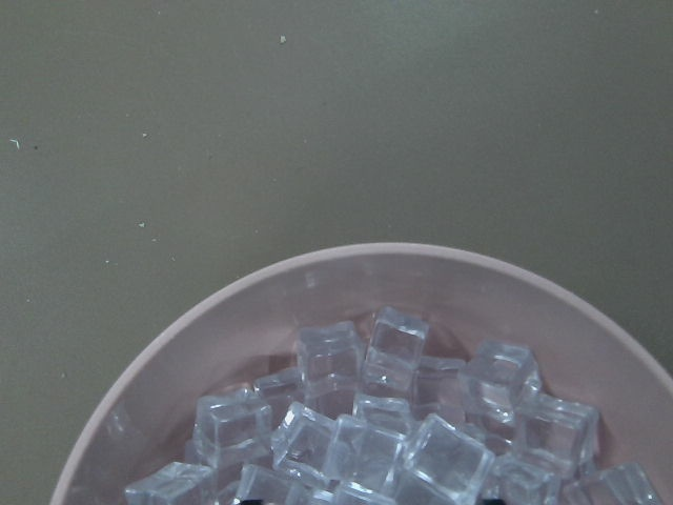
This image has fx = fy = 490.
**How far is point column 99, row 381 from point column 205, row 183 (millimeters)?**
roughly 111 mm

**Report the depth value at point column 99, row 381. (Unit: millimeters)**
roughly 238 mm

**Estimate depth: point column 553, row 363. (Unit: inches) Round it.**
roughly 7 in

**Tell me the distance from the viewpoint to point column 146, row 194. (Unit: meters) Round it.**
roughly 0.26 m

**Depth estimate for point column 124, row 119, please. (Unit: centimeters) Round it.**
roughly 27 cm

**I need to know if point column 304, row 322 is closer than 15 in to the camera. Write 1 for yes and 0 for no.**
1

